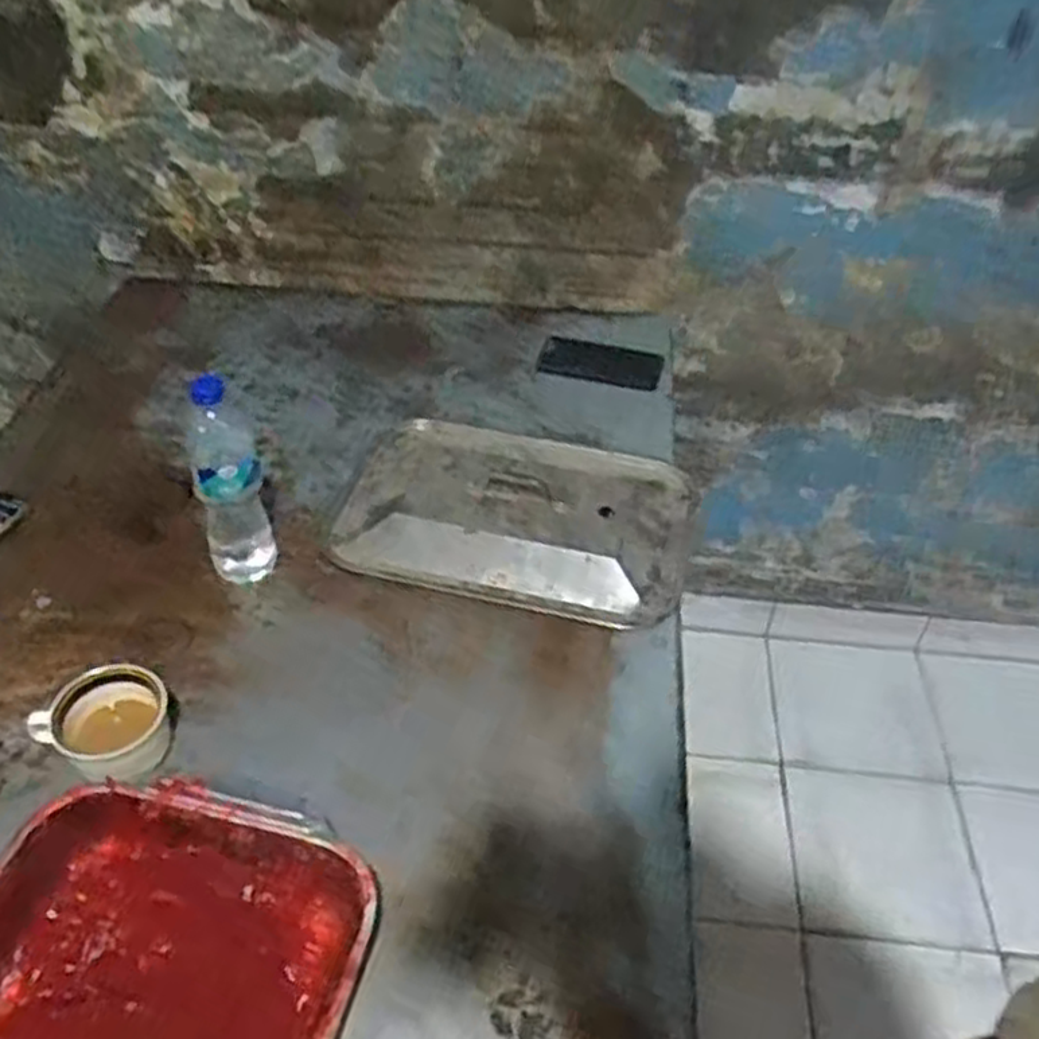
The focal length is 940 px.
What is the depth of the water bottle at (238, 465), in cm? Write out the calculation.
Edges: (207, 372), (247, 584)
True span ≈ 20.9 cm
Span in pixels = √((247 - 207)² + (584 - 372)²) = 216 px
Depth = focal length × true span / span in pixels = 940 × 20.9 / 216 = 91.0 cm
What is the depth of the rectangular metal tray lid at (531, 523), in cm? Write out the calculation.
Edges: (354, 483), (689, 554)
True span ≈ 38.1 cm
Span in pixels = √((689 - 354)² + (554 - 483)²) = 342 px
Depth = focal length × true span / span in pixels = 940 × 38.1 / 342 = 104.7 cm
